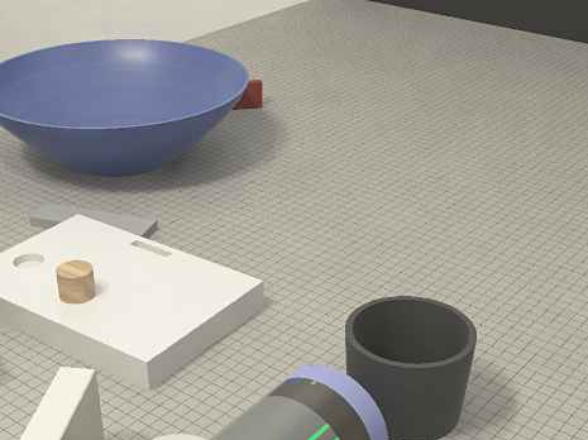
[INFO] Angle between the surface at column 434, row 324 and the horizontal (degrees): 86
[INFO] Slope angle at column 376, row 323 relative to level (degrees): 86
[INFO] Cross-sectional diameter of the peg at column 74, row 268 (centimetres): 2.5
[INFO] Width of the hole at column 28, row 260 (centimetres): 2.3
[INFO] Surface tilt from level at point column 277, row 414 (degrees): 4
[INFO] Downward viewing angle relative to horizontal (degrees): 27
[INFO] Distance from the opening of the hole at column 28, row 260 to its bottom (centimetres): 0.7
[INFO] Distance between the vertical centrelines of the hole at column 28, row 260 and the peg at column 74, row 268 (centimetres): 6.6
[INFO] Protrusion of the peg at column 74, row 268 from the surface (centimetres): 2.1
